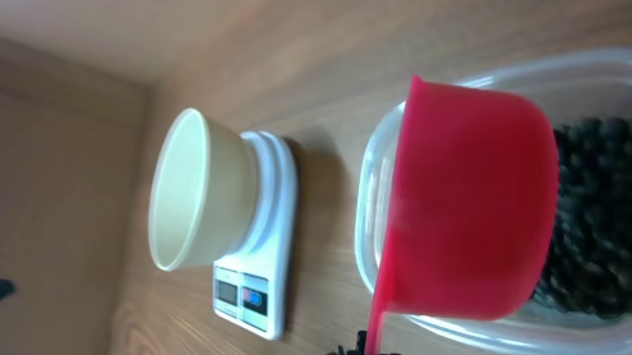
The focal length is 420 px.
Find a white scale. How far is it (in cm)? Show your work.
Pixel: (252, 268)
Edge pixels: (245, 327), (265, 133)
Span in the image = sqrt((265 - 245)**2 + (327 - 133)**2) = 195 px
Actual span ~ 21.4 cm
Depth = focal length * actual span / span in the image = 420 * 21.4 / 195 = 46.1 cm
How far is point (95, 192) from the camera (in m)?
1.032
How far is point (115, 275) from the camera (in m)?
1.067
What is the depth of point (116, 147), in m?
1.060
